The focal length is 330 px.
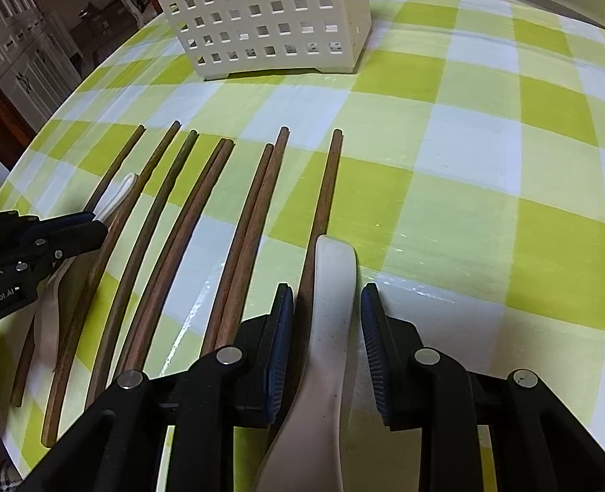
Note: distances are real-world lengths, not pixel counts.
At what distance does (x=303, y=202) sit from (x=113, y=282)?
0.405 ft

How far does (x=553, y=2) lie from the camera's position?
0.767 feet

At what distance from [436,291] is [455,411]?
74mm

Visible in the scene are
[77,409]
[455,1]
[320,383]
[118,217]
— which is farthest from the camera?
[455,1]

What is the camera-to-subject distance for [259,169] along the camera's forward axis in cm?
18.1

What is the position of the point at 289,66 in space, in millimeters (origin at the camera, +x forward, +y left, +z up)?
(216, 11, 132)

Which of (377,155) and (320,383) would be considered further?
(377,155)

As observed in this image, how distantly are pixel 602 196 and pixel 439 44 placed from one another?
168mm

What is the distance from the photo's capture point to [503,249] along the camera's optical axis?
12.5 cm

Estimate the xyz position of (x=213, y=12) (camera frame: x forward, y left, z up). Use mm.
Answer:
(183, 67, 164)

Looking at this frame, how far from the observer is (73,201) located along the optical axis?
0.745 feet

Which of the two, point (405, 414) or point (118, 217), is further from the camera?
point (118, 217)

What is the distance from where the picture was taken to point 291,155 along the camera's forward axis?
0.596 feet

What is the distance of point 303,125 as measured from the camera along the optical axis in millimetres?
191

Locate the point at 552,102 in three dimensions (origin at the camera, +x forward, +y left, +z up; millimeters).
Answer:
(153, -165, 92)

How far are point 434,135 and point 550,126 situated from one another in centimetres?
7.9

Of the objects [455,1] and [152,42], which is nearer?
[455,1]

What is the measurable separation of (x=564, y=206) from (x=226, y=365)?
16.3cm

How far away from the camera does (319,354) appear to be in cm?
11.8

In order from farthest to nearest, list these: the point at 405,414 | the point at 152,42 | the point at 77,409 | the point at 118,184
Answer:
the point at 152,42 → the point at 118,184 → the point at 77,409 → the point at 405,414

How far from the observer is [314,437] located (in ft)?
0.331

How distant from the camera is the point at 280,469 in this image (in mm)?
93
